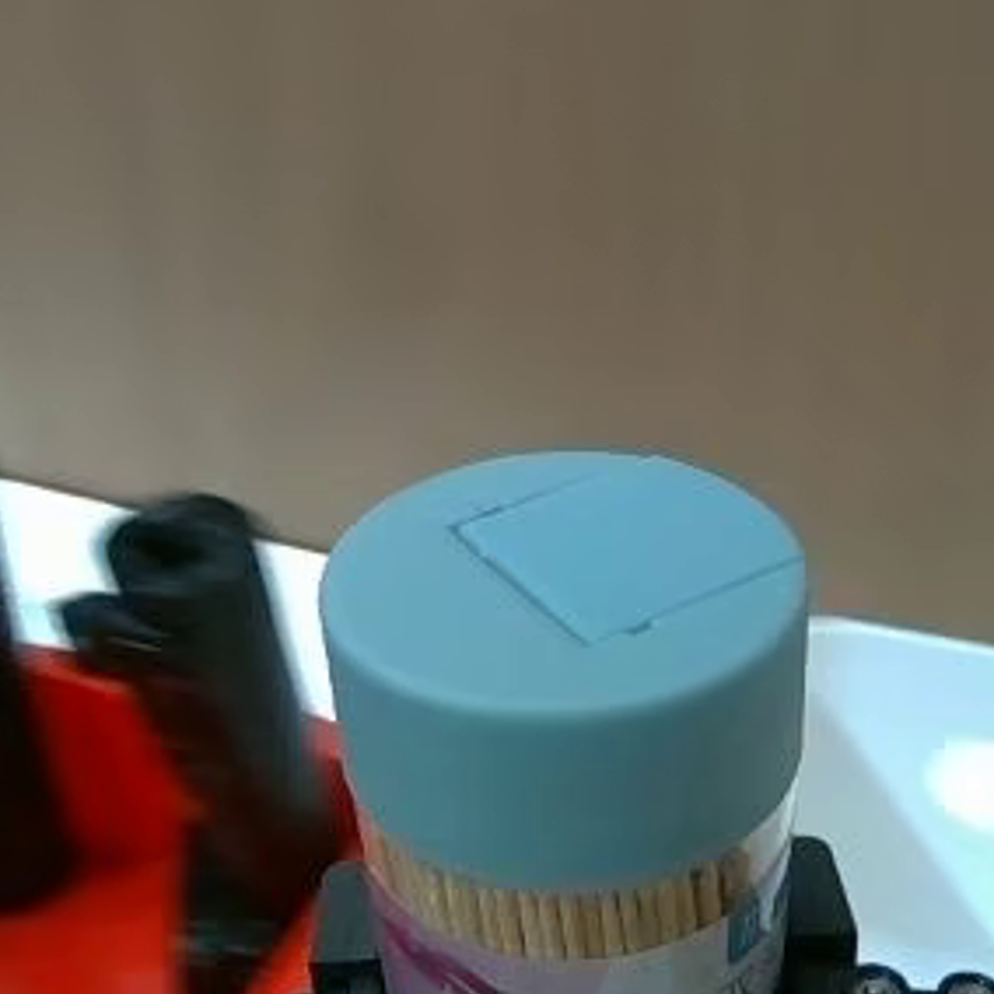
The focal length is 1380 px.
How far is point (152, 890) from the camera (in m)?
0.442
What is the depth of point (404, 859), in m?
0.125
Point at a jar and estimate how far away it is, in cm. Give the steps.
Position in the image: (565, 628)
Opposite edges: (365, 839), (790, 798)
Span in pixels = √((790 − 365)² + (839 − 798)²) = 427 px
Real span ≈ 4.0 cm
Depth = focal length × real span / span in pixels = 1380 × 4.0 / 427 = 12.9 cm
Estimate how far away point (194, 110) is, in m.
0.540
